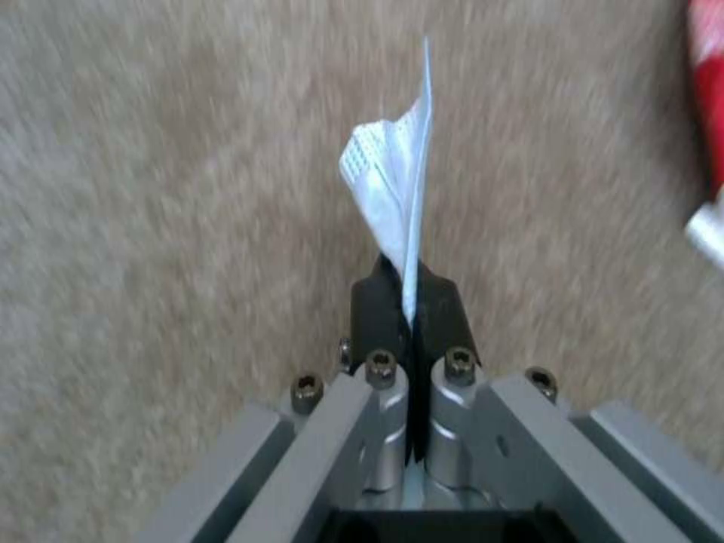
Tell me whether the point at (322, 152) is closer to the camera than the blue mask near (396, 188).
no
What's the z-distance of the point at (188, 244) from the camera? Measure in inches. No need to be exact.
5 in
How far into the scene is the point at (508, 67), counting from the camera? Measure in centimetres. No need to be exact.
15 cm
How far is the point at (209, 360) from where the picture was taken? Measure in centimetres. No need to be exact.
14 cm
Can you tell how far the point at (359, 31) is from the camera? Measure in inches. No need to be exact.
6 in
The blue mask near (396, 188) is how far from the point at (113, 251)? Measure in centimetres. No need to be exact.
11 cm
